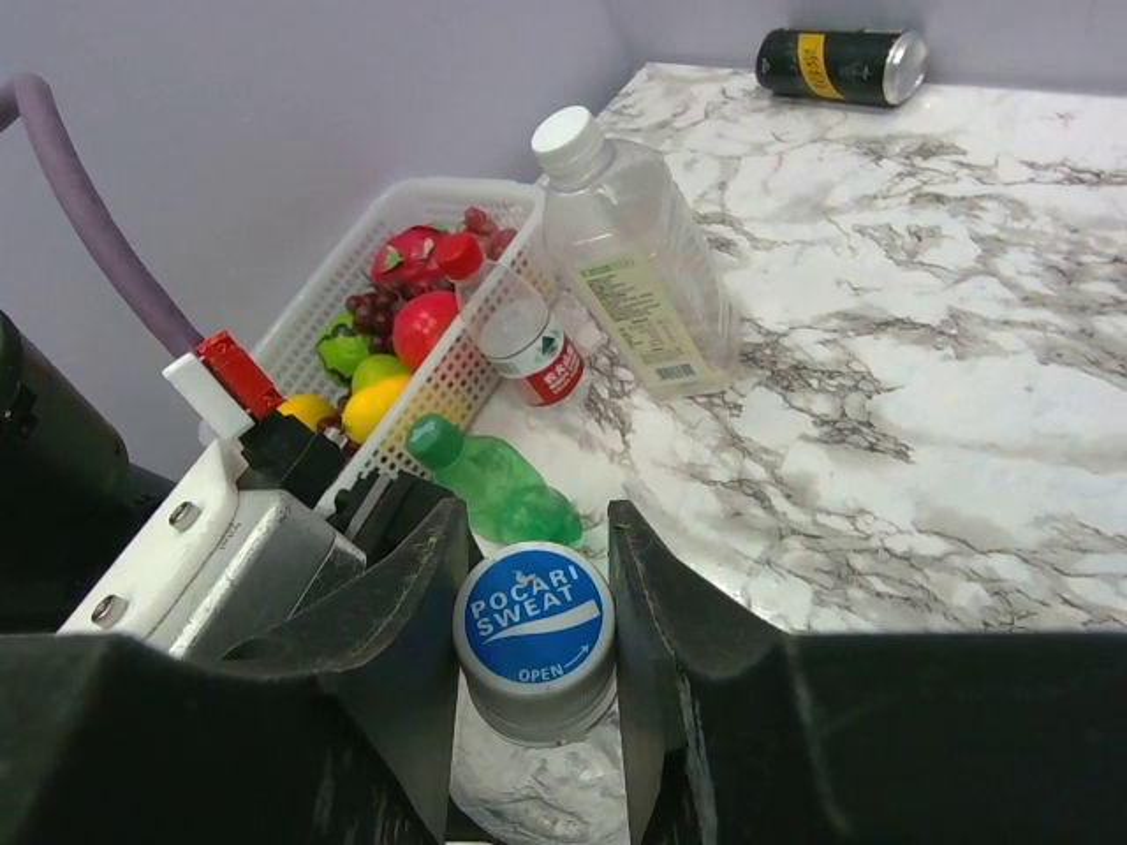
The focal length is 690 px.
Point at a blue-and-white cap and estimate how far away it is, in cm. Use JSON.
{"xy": [534, 608], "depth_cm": 12.2}
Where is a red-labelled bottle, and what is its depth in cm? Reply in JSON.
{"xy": [515, 330], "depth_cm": 51.9}
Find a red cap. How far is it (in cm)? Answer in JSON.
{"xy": [460, 256], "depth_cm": 47.6}
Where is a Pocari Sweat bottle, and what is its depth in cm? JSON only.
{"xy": [537, 743], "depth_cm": 12.9}
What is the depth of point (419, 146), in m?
0.760
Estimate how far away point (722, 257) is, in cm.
60.4
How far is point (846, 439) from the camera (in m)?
0.459
